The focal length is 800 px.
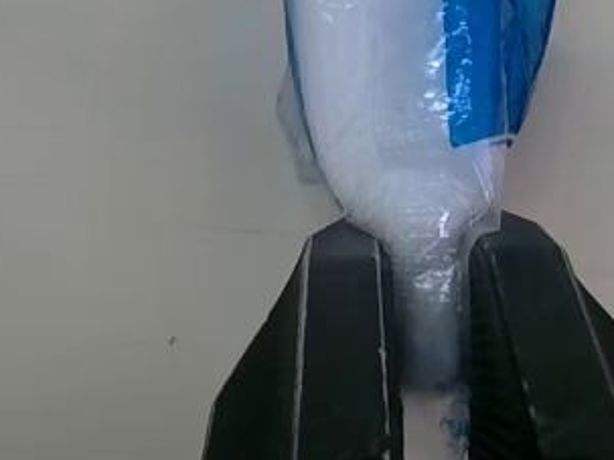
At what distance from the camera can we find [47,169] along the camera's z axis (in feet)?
0.37

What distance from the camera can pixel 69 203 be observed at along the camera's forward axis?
0.11m

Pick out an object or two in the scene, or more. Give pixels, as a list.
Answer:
- clear packet (388, 9)

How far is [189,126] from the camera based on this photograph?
0.375 feet

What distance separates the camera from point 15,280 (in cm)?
11.1

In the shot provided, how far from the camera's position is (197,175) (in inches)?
4.45

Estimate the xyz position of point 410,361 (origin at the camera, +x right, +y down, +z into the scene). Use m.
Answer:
(0.011, 0.014, 0.086)

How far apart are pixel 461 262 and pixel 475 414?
0.053ft

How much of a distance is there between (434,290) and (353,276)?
1.2 cm

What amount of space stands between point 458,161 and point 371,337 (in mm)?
28

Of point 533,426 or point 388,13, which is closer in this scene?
point 533,426

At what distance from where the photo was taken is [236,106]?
0.12 meters

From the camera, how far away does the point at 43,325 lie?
11.0cm

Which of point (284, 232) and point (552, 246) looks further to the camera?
point (284, 232)

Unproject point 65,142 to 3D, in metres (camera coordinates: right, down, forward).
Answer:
(-0.034, -0.012, 0.114)

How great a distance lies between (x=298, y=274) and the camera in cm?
8.0
